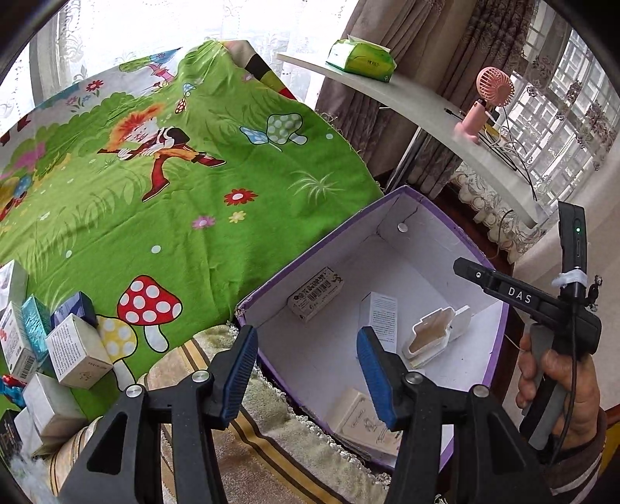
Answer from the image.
Operator: How far back is pixel column 263, row 310 relative to pixel column 381, row 373, as seen by the camera?
Robot: 157 millimetres.
Operator: How far is pixel column 297, row 392 from pixel column 349, row 180?
Robot: 274 millimetres.
Operator: how far away is pixel column 128, row 143 from pixel column 263, row 310
Robot: 354 millimetres.
Operator: Is pixel column 349, row 180 more distant from the camera than 200 millimetres? (yes/no)
Robot: Yes.
